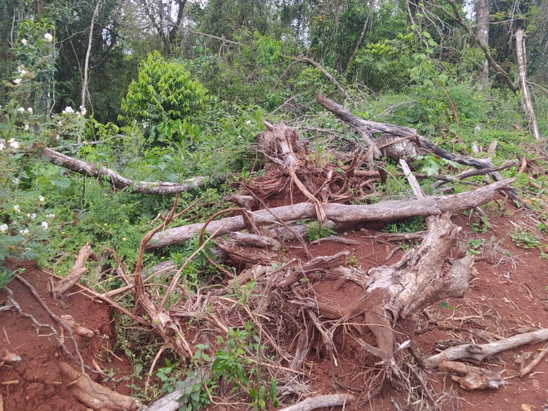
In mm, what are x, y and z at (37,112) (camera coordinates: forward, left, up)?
(6015, 3488, 1368)

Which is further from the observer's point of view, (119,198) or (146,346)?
(119,198)

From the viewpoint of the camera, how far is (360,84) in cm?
889

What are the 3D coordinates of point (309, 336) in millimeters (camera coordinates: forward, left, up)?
(2749, -221, -833)

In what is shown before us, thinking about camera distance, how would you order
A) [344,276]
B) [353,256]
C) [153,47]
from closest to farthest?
[344,276] → [353,256] → [153,47]

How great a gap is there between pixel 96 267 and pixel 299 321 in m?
1.58

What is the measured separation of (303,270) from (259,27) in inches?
374

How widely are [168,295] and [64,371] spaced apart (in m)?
0.75

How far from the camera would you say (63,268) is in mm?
3019

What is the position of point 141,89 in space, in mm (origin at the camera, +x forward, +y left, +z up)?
(6966, 2250, 1956)

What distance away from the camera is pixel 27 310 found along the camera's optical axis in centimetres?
224

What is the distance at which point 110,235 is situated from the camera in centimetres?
378

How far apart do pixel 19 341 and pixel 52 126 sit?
2015 millimetres

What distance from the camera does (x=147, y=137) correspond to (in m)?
6.82

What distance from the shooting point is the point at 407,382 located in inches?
93.3

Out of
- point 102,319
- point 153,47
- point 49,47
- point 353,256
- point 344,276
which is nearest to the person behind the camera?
point 102,319

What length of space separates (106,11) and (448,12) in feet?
29.9

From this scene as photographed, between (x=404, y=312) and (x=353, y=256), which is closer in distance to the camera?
(x=404, y=312)

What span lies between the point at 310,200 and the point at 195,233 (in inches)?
43.3

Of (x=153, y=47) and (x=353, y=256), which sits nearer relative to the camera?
(x=353, y=256)

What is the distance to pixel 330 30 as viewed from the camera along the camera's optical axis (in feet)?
32.9

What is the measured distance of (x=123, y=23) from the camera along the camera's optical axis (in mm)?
11580

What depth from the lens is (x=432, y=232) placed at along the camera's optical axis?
305cm
